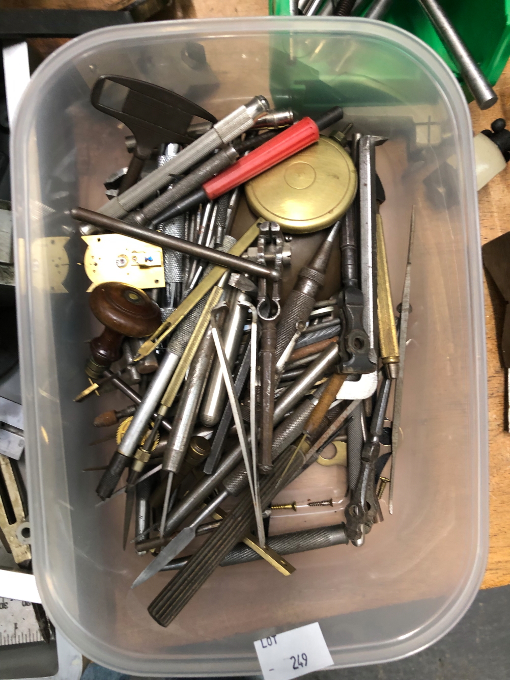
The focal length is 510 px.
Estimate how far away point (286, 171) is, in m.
0.23
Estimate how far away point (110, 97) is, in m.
0.22
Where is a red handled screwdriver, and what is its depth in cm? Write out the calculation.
Location: (257, 162)
Opposite edges: (153, 221), (342, 110)
Apparent size = √((342 − 153)² + (221 − 110)²) = 219 px
Physical size ≈ 9.7 cm
Distance from the camera = focal length × physical size / apparent size = 510 × 9.7 / 219 = 22.6 cm
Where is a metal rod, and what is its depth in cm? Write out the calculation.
Location: (401, 363)
Opposite edges: (390, 513), (412, 211)
Apparent size = √((412 − 390)² + (513 − 211)²) = 303 px
Physical size ≈ 13.5 cm
Distance from the camera = focal length × physical size / apparent size = 510 × 13.5 / 303 = 22.7 cm
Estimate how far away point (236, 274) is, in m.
0.22
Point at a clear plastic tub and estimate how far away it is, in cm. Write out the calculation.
Location: (434, 389)
Opposite edges: (235, 22), (254, 670)
Apparent size = √((254 − 235)² + (670 − 22)²) = 648 px
Physical size ≈ 27.2 cm
Distance from the camera = focal length × physical size / apparent size = 510 × 27.2 / 648 = 21.4 cm
